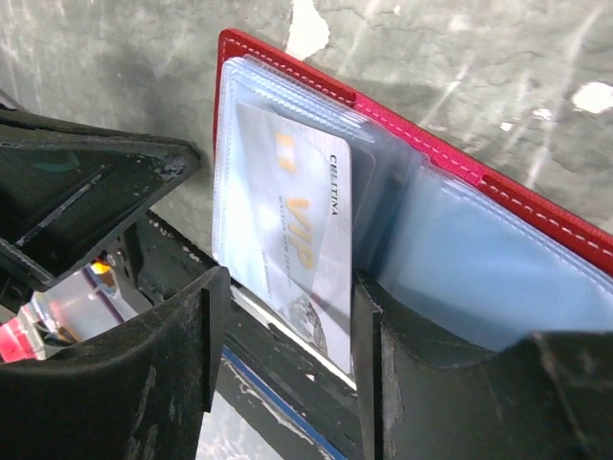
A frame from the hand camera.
In this image, the point at [249, 157] is behind the point at [442, 242] by roughly 0.9 inches.
Comparing the point at [128, 117] and the point at [451, 92], the smaller distance from the camera belongs to the point at [451, 92].
Seen from the camera, of the point at [260, 352] and the point at [315, 122] the further one is the point at [260, 352].
Along the camera's viewing axis, the point at [45, 53] is 10.9 inches out.
The 3D distance between the point at [260, 352] and the point at [315, 122] comes to 6.1 inches.
